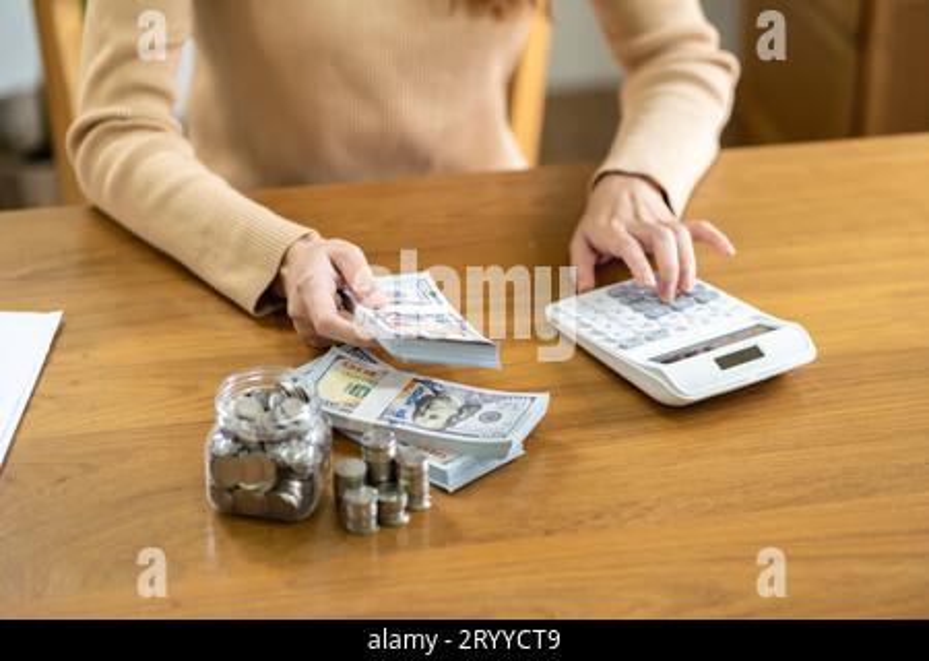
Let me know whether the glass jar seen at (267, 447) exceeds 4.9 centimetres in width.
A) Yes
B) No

A

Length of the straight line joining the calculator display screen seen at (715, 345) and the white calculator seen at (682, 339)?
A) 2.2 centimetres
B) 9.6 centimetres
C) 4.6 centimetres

A

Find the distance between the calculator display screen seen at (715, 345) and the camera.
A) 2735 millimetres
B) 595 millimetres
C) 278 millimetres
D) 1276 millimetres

D

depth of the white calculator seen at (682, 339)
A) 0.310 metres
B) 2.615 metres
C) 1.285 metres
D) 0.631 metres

C

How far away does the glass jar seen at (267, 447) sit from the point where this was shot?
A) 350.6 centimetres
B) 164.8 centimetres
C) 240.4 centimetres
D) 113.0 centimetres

D

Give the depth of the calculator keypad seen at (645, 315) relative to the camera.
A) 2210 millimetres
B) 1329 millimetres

B

